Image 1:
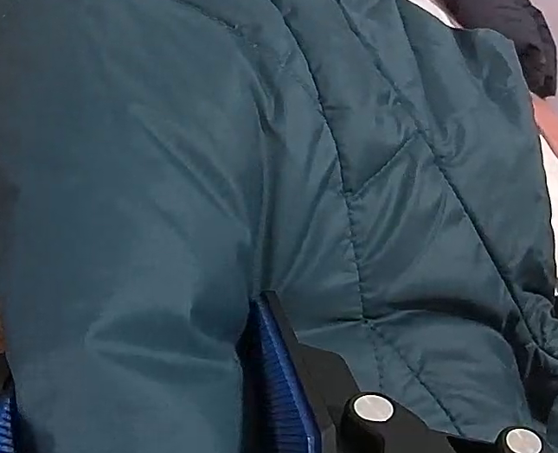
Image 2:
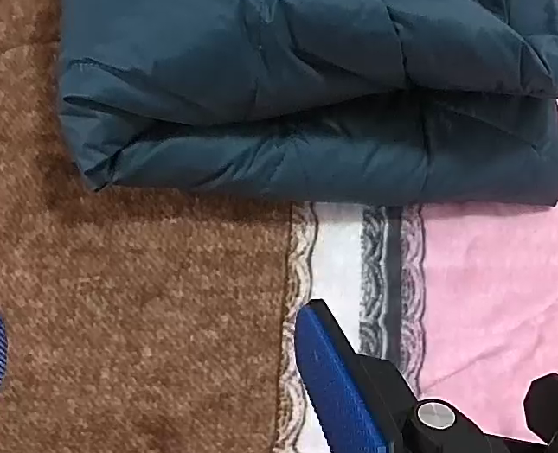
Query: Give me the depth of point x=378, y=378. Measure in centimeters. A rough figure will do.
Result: 10 cm.
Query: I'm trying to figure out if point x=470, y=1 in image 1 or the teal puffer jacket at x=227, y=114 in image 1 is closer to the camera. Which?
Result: The teal puffer jacket at x=227, y=114 in image 1.
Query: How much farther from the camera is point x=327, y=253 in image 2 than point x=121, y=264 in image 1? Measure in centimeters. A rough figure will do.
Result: 16 cm.
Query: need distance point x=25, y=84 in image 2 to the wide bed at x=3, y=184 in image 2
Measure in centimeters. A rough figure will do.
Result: 6 cm.
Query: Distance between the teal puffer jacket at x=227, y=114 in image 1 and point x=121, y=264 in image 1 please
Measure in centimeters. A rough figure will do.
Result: 5 cm.
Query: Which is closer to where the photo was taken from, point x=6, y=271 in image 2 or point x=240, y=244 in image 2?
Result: Point x=6, y=271 in image 2.
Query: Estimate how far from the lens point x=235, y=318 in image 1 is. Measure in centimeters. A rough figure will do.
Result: 11 cm.
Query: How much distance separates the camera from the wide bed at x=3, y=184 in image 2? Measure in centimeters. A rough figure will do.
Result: 22 cm.
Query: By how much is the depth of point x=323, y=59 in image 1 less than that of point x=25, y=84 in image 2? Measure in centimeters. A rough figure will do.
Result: 10 cm.
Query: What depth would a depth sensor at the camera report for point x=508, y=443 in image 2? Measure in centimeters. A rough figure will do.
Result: 9 cm.
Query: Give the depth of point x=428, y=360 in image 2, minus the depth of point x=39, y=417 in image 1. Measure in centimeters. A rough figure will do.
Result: 16 cm.
